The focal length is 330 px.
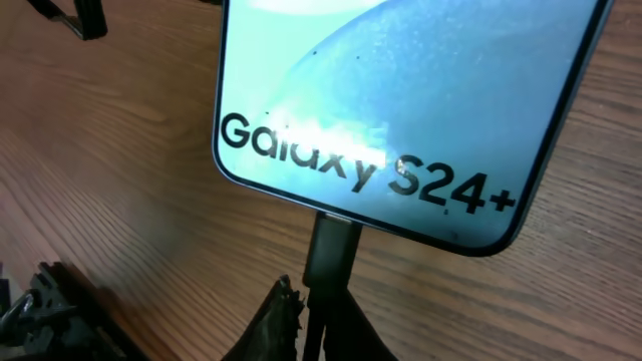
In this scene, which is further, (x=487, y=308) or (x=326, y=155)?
(x=487, y=308)

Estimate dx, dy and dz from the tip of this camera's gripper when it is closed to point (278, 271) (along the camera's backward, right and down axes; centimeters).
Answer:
(-16.4, -3.2, 3.9)

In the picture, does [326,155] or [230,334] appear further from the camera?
[230,334]

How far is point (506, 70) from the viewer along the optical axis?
0.193 ft

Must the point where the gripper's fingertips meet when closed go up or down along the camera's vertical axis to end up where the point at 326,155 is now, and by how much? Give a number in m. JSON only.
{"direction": "up", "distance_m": 0.040}

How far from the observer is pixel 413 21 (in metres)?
0.062

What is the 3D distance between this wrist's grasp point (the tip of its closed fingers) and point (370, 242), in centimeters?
14.5

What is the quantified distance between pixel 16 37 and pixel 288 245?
638 mm

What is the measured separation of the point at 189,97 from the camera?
343mm

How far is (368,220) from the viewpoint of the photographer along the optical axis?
0.073 meters

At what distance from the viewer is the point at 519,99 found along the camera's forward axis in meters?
0.059

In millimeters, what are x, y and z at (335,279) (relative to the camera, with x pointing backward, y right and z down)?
(-83, 4, 26)

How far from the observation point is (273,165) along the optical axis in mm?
78

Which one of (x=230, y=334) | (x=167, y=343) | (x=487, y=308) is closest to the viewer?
(x=487, y=308)

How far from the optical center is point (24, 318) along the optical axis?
335 millimetres

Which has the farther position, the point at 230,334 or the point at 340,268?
the point at 230,334

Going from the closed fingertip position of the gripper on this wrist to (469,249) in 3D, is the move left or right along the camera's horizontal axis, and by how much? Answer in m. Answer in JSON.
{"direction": "right", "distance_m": 0.032}

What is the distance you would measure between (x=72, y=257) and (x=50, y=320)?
0.075 m

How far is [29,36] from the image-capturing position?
0.531 metres

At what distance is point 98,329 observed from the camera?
0.298m

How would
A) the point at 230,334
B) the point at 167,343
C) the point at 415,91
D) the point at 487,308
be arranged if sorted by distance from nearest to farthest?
the point at 415,91
the point at 487,308
the point at 230,334
the point at 167,343

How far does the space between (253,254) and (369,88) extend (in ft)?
0.753

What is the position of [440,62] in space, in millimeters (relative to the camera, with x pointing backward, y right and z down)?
(-62, 23, -22)

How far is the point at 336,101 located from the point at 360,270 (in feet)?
0.606

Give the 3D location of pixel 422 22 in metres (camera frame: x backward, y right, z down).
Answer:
(-0.061, 0.020, -0.030)

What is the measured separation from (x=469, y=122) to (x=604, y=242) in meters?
0.184

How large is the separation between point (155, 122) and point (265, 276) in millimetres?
216
